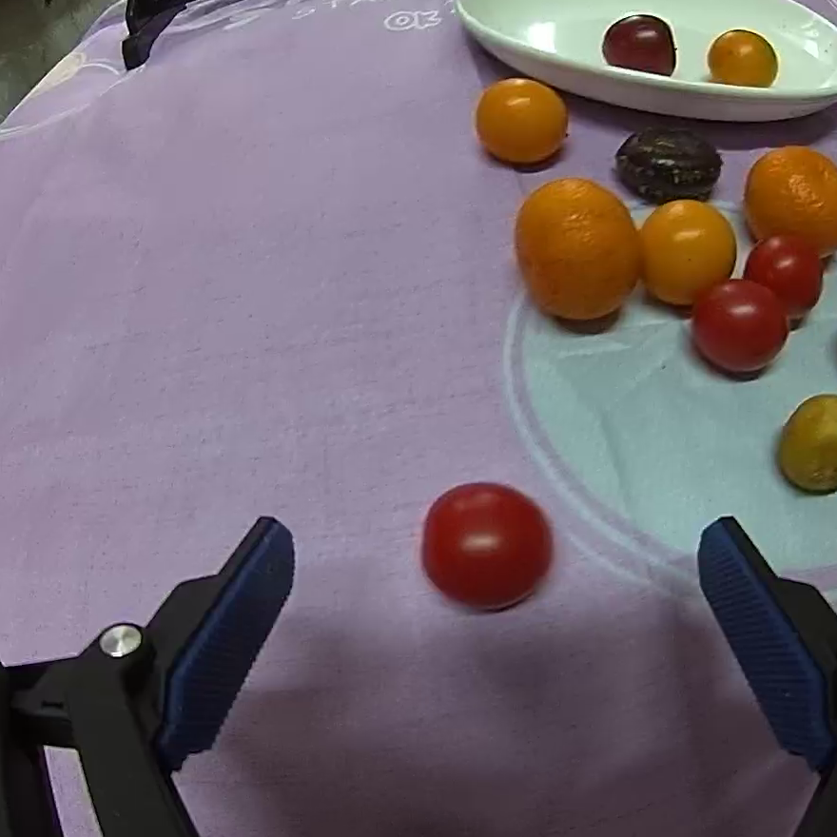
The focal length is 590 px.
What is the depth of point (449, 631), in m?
0.13
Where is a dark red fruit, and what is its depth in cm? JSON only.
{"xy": [639, 44], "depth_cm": 25.2}
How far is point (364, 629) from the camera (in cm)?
13.1
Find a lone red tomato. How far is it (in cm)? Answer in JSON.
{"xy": [487, 546], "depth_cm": 12.1}
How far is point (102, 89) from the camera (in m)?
0.34
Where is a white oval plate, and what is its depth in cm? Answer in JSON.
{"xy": [561, 32], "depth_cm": 32.7}
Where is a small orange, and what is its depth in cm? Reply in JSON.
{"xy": [744, 58], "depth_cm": 24.9}
